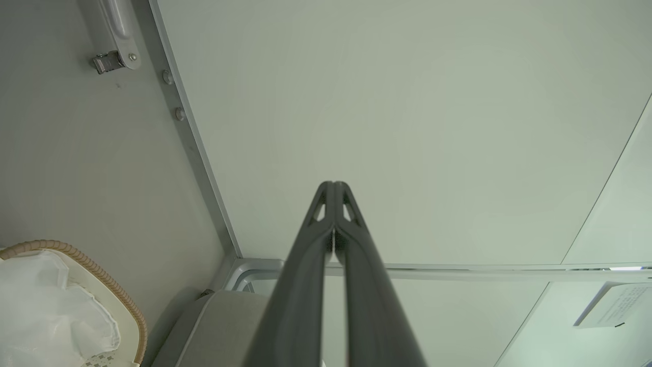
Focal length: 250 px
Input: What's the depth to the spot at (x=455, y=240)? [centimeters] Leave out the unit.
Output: 76.6
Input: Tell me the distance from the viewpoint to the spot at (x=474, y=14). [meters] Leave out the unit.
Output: 0.447
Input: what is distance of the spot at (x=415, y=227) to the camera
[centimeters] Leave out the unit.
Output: 75.9
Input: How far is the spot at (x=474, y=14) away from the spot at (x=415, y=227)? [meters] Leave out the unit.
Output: 0.550
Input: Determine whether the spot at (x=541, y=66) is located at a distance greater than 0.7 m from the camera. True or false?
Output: False.
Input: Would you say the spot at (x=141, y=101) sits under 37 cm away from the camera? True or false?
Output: False.
